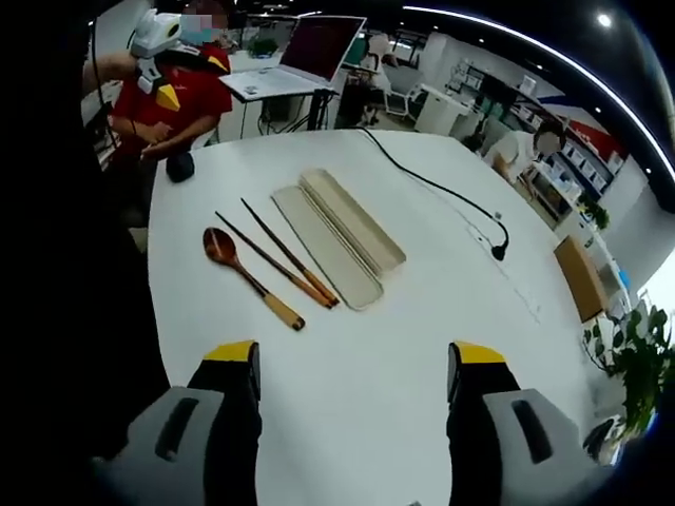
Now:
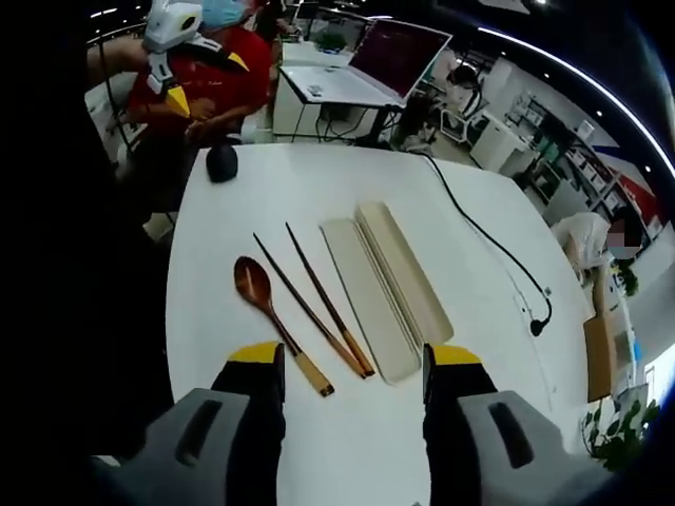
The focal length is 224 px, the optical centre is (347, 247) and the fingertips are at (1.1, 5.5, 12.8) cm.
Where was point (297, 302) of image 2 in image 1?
[259, 254]
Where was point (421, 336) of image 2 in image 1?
[377, 266]
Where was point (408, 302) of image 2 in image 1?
[358, 239]
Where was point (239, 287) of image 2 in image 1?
[208, 251]
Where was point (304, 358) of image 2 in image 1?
[272, 298]
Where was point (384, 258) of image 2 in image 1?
[330, 209]
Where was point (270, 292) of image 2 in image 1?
[235, 249]
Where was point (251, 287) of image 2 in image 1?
[218, 249]
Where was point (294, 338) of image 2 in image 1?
[261, 282]
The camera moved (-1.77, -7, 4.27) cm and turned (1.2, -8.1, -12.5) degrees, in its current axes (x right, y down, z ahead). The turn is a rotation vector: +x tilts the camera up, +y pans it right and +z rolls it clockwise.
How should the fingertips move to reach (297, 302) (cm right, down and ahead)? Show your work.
Match in image 1: (259, 254)
Lens distortion: small
With the camera's turn undone = (259, 254) rotated by (-1.2, 8.1, 12.5) degrees = (294, 243)
Disparity in y = 243 − 302 = -59 px
Pixels from centre = 243 − 247 = -4 px
Depth = (focal length × move down − pixels from centre × move ahead) ÷ disparity = (224 × (-7) − (-4) × 4.27) ÷ (-59) = (-1568 − (-17.08)) ÷ (-59) = -1550.92 ÷ (-59) = 26.3 cm
Right of the camera ≈ -6.2 cm
Down from the camera ≈ 6.7 cm
Offset = (right, down, depth) − fingertips = (-6.2, 6.7, 26.3) − (1.1, 5.5, 12.8) = (-7.3, 1.2, 13.5) cm
Between the fingers? no
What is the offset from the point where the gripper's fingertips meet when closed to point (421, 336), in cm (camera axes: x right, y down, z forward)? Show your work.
Match in image 1: (377, 266)
Lens distortion: too large to triangulate
Estimated depth ≈ 25.2 cm
Right of the camera ≈ 9.1 cm
Down from the camera ≈ 11.1 cm
Offset = (right, down, depth) − fingertips = (9.1, 11.1, 25.2) − (1.1, 5.5, 12.8) = (8.0, 5.6, 12.4) cm
Between the fingers? no
